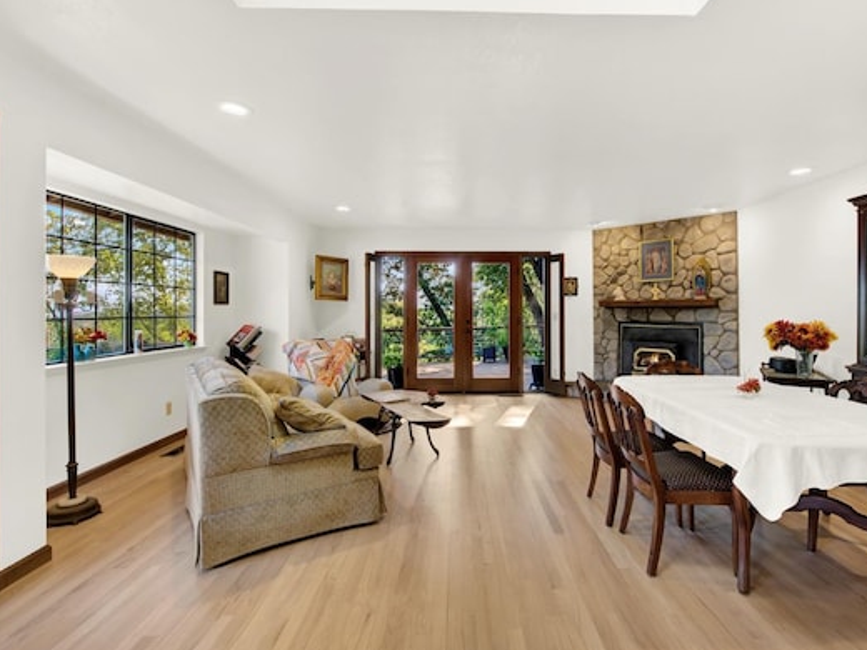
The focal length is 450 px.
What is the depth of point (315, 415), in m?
2.570
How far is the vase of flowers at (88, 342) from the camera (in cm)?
322.9
